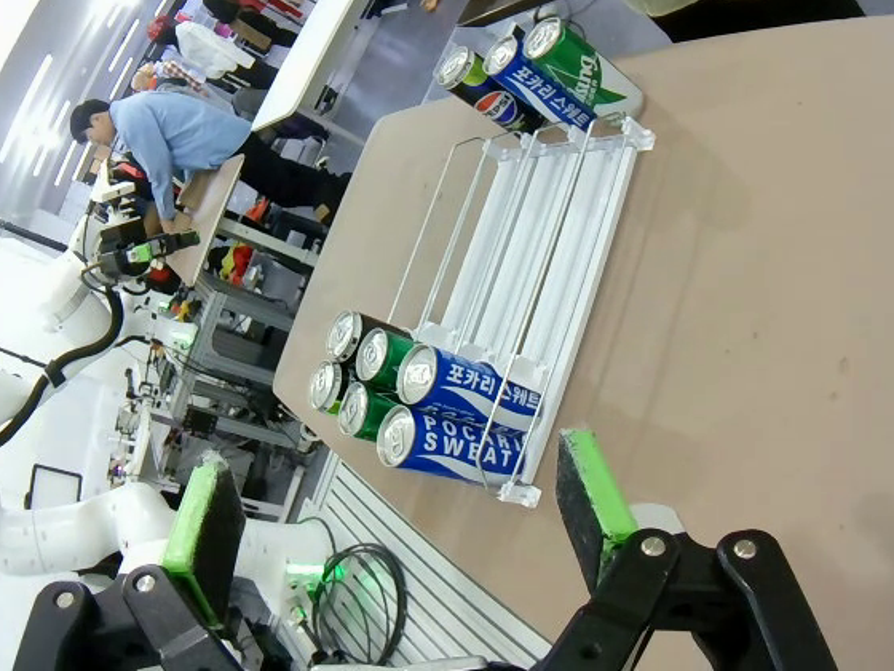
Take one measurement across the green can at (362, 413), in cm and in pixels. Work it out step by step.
True size ~ 4.5 cm
Endpoints: (351, 435), (374, 393)
Size in pixels = sqrt((374 - 351)**2 + (435 - 393)**2) = 48 px
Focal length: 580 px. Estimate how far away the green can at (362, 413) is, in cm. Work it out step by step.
Distance = focal length * true size / size in pixels = 580 * 4.5 / 48 = 54.4 cm
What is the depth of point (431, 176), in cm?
87.0
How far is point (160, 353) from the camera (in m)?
2.47
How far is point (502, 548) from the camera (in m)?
0.52
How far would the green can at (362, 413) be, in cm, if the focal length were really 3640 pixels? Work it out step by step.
Distance = focal length * true size / size in pixels = 3640 * 4.5 / 48 = 341.2 cm
